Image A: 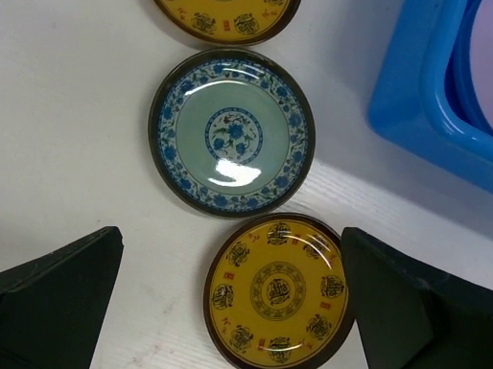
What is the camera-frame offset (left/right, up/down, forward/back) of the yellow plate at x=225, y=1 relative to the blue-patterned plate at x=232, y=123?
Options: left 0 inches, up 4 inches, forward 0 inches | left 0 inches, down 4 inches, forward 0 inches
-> left 0 inches, up 4 inches, forward 0 inches
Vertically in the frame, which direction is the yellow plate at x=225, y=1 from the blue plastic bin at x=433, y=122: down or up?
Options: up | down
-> up
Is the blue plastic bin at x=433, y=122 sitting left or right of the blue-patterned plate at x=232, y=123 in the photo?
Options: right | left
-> right
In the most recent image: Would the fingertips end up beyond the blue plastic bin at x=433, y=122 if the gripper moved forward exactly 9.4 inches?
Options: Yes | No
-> Yes
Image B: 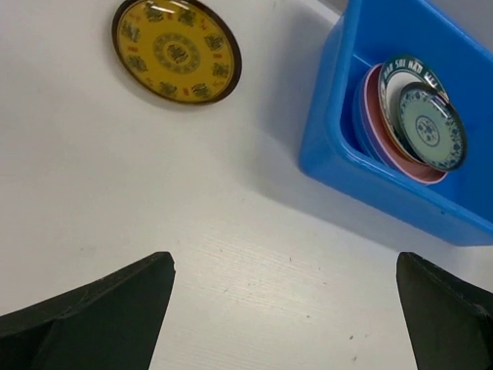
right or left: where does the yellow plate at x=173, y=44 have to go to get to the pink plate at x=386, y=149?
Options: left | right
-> right
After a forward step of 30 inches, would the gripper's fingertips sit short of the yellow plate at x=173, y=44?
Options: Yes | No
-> No
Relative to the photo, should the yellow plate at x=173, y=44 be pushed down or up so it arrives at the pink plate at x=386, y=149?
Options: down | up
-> down
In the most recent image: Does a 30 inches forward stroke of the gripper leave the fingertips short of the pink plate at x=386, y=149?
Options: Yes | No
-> No
